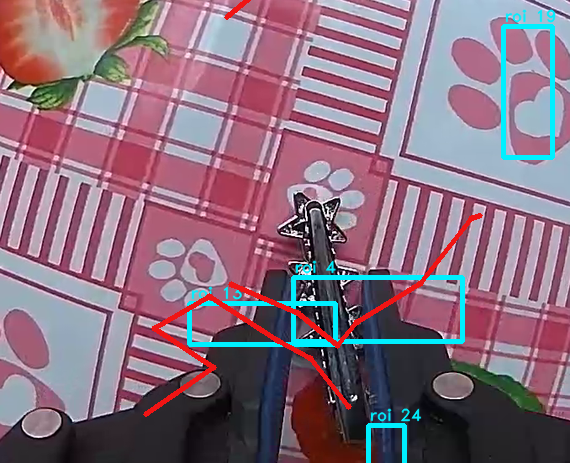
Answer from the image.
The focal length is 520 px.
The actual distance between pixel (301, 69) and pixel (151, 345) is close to 8.4 centimetres.
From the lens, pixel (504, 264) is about 13.8 centimetres away.
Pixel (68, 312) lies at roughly 13.1 centimetres from the camera.
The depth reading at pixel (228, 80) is 13.3 centimetres.
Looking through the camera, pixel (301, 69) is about 13.5 centimetres away.
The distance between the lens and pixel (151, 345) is 13.2 centimetres.
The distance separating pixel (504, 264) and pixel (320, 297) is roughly 5.4 centimetres.
